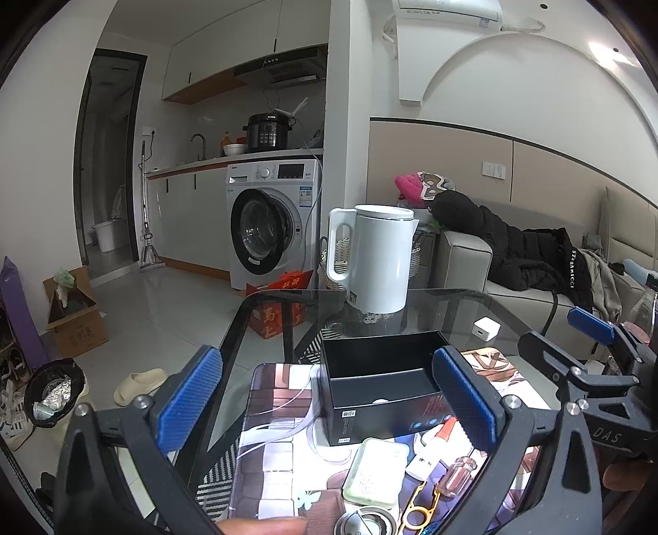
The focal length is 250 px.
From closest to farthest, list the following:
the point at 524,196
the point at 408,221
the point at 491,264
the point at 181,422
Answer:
the point at 181,422 < the point at 408,221 < the point at 491,264 < the point at 524,196

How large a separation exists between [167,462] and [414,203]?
1.456 m

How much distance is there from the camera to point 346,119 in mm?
1110

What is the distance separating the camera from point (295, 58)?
124.2 cm

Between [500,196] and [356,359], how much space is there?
5.518ft

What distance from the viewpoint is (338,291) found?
658mm

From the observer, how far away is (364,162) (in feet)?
5.031

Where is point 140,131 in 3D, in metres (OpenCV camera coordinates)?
(-1.750, -1.330, 1.600)

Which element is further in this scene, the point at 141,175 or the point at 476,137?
the point at 141,175

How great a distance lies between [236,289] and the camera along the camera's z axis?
5.466 ft

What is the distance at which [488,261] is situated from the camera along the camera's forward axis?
864mm

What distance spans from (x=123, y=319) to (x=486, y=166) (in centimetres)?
254.0

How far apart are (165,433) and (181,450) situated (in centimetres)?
24.6

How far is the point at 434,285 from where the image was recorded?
1196 mm

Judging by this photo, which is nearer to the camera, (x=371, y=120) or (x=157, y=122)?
(x=371, y=120)

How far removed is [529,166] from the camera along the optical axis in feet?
3.998

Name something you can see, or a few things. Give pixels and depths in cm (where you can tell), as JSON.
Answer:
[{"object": "printed mat", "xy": [271, 448], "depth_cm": 22.8}, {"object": "white glue tube", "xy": [432, 448], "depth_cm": 20.6}, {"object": "small screwdriver", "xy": [456, 475]}, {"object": "flat pale-green case", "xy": [376, 473], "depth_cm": 18.8}]

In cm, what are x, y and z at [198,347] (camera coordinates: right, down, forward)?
(-61.6, 35.3, 105.6)
